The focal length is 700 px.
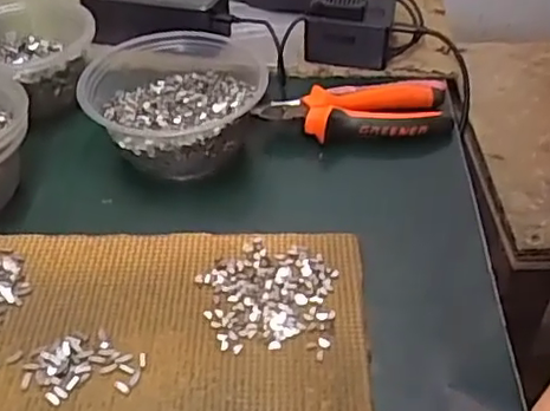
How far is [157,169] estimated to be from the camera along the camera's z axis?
1.692 ft

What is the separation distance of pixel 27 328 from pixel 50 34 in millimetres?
308

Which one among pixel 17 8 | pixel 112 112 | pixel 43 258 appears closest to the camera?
pixel 43 258

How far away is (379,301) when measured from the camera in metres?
0.441

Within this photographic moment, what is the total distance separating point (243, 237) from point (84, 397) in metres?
0.140

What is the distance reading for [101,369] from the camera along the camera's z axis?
1.301ft

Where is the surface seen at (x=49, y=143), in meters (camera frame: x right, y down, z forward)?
(-0.177, -0.049, 0.559)

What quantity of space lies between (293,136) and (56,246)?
197 mm

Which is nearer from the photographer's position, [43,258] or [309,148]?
[43,258]

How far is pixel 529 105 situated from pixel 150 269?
1.239 ft

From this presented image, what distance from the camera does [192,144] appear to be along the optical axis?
492 mm

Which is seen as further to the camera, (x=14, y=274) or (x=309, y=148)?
(x=309, y=148)

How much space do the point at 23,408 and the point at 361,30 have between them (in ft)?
1.295

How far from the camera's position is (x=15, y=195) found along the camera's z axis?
52.4cm

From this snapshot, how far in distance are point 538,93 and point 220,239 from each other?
1.152ft

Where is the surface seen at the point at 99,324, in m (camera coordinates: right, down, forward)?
(-0.102, 0.070, 0.420)

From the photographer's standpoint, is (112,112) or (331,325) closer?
(331,325)

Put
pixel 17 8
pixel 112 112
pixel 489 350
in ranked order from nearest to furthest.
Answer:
1. pixel 489 350
2. pixel 112 112
3. pixel 17 8

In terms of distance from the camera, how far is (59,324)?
16.59 inches

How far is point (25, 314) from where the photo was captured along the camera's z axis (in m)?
0.426

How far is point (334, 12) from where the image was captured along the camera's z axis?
598 mm

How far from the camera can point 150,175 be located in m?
0.530

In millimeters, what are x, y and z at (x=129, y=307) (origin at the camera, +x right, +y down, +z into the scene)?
(-87, 62, 429)
